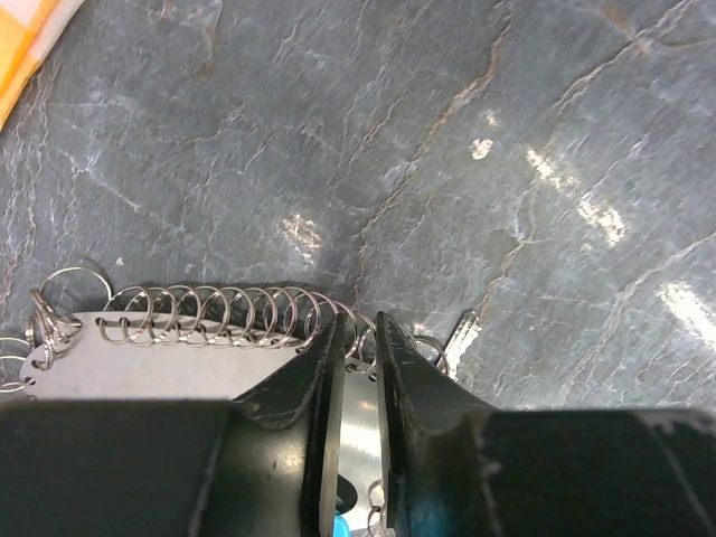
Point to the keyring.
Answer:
[213, 308]

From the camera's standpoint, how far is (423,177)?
14.8 centimetres

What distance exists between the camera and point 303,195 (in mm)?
151

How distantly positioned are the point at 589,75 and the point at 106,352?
0.650 feet

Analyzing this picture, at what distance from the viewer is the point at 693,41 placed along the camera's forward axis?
132 mm

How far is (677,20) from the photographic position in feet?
0.43

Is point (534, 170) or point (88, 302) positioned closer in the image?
point (534, 170)

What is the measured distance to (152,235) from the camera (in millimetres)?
158

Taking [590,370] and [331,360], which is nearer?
[331,360]

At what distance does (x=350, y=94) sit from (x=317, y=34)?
20 millimetres

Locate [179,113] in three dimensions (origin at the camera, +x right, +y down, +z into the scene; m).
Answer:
(-0.061, -0.052, 0.144)

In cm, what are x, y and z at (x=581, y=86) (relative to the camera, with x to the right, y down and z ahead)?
(6.8, -5.8, 13.7)

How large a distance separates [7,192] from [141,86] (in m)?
0.07

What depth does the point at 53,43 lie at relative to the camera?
135mm

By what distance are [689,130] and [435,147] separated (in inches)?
3.22

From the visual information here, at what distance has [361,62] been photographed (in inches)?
5.39

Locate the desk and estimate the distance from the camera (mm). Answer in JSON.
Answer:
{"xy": [503, 168], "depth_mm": 146}

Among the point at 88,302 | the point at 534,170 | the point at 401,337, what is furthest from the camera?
the point at 88,302

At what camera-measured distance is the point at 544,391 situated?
0.568 feet
